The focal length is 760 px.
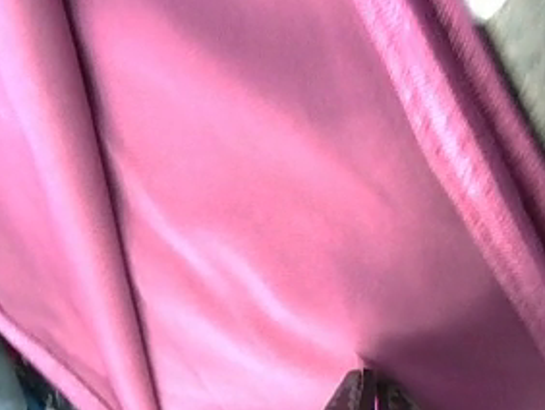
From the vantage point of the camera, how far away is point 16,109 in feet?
0.57

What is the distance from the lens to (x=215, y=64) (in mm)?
131

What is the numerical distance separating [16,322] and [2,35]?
15.4cm

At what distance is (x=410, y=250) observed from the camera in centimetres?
12.0

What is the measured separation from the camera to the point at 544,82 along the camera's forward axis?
0.282 ft

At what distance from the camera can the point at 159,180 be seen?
0.553 ft

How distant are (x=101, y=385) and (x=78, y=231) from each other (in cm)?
9.8

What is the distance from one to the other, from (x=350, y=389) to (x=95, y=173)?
83 millimetres

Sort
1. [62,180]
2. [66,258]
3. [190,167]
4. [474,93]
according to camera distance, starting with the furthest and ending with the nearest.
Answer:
[66,258] → [62,180] → [190,167] → [474,93]

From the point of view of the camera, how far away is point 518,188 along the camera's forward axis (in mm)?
97

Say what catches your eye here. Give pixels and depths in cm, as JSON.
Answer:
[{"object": "cloth", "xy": [256, 213], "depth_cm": 14.9}]

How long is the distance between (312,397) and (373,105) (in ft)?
0.29

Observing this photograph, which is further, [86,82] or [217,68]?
[86,82]

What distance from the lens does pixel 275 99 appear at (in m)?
0.12

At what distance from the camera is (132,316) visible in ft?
0.72

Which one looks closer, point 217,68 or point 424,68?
point 424,68

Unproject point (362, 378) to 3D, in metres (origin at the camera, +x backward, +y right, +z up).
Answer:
(-0.139, 0.017, -0.032)

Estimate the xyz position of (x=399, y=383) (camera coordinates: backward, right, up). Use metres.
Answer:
(-0.137, 0.023, -0.033)
